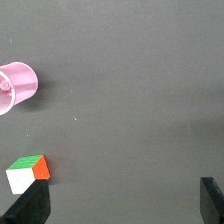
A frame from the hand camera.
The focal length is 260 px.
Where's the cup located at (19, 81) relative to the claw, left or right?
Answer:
Left
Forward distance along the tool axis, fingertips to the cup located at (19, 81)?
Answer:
33.4 centimetres
